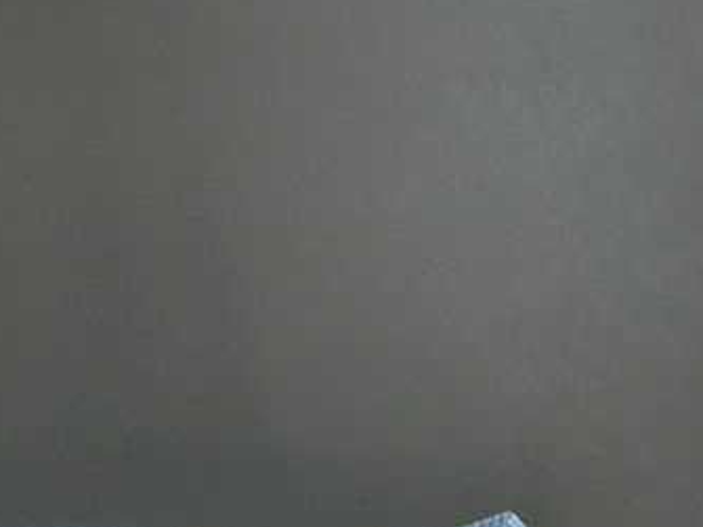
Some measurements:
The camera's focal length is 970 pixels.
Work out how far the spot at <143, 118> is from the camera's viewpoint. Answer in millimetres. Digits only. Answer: 355
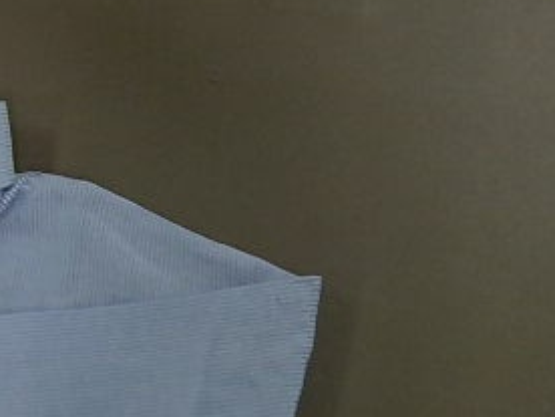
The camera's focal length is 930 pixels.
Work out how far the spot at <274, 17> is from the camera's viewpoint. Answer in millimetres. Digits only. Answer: 532
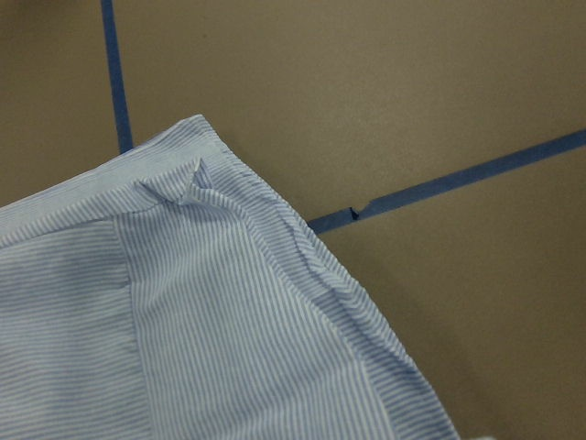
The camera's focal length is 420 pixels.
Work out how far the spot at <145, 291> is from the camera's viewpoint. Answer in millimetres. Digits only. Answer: 228
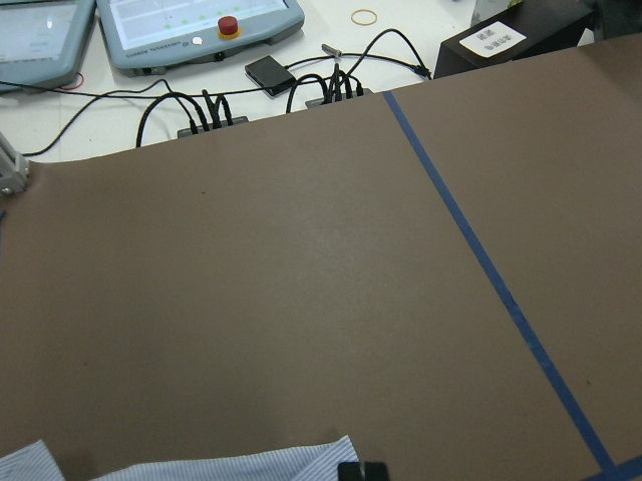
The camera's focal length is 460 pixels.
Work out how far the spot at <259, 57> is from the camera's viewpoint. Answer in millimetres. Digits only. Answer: 714
